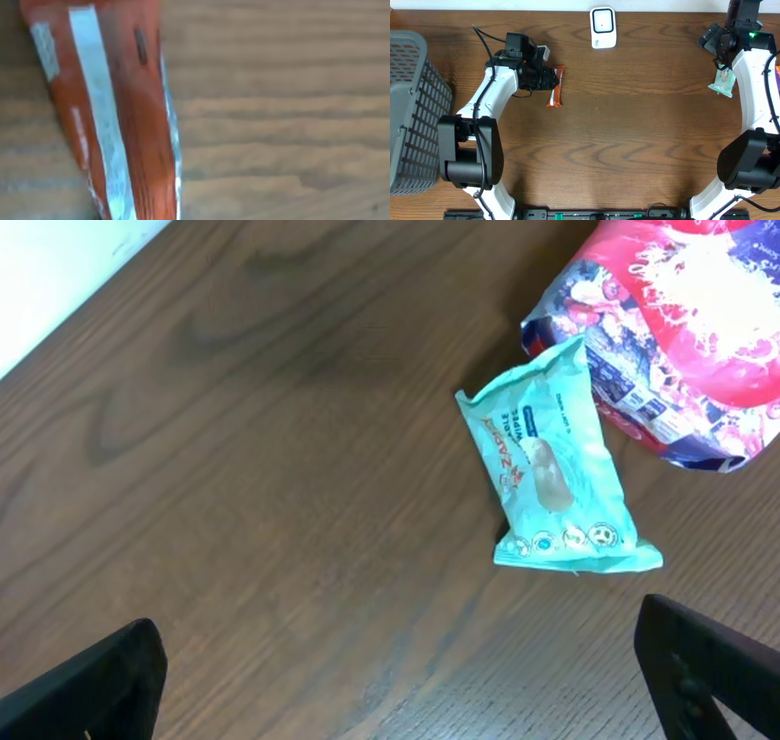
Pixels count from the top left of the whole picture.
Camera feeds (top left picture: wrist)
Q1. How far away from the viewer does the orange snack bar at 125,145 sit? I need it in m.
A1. 0.146m.

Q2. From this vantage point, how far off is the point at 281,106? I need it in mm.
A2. 199mm.

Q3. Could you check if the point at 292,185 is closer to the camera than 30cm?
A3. Yep.

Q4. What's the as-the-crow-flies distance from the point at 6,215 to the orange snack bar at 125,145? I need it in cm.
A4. 5.2cm.

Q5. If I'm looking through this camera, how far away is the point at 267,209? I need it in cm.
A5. 19.4cm.

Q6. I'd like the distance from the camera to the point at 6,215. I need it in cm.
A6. 14.5cm.

